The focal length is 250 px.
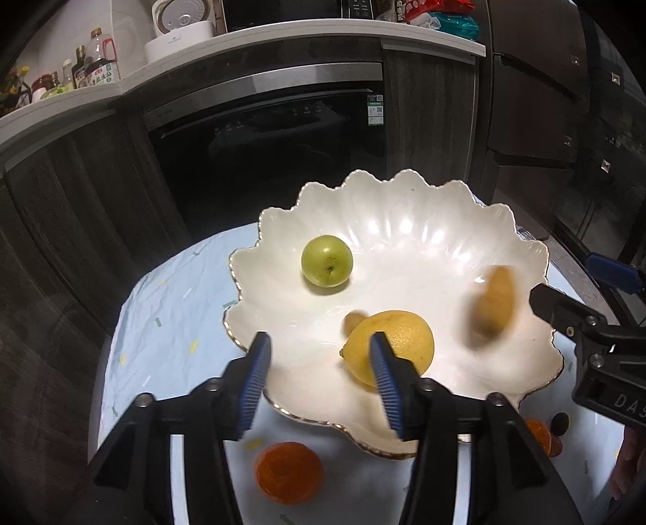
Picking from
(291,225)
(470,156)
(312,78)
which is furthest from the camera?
(470,156)

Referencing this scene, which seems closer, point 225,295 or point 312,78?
point 225,295

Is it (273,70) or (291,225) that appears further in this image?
(273,70)

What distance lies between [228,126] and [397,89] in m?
0.433

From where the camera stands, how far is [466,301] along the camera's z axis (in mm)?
213

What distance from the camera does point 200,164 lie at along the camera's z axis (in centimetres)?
52.7

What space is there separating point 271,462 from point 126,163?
62.0 centimetres

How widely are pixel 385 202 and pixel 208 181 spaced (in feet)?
1.604

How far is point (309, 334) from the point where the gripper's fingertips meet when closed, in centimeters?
7.8

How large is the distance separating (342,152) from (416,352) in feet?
1.921

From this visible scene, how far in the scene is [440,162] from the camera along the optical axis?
2.178 feet

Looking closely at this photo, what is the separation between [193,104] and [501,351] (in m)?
0.682

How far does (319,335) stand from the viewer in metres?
0.207

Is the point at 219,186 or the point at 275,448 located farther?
the point at 219,186

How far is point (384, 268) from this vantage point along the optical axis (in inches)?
10.11

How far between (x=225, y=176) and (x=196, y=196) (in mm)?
102

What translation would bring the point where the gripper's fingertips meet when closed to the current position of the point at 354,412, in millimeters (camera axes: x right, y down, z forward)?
(22, 54, 11)

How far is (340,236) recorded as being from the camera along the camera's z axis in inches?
10.85

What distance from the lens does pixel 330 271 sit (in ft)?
0.718

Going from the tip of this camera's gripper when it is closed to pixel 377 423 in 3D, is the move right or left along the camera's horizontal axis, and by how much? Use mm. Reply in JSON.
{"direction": "right", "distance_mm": 36}

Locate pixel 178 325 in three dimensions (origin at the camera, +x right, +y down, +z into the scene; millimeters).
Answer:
(-152, 55, 231)

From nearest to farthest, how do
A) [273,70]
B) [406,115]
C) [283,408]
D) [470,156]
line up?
[283,408] < [273,70] < [406,115] < [470,156]

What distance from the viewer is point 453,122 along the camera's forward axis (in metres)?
0.568

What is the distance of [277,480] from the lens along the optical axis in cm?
10.7

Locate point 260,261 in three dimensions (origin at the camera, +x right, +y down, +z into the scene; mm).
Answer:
(-53, -11, 214)

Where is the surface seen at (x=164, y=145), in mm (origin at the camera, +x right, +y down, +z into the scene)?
(-381, -314, 458)

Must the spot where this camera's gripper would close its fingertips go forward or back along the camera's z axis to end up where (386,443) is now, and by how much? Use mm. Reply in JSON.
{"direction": "back", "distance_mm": 31}
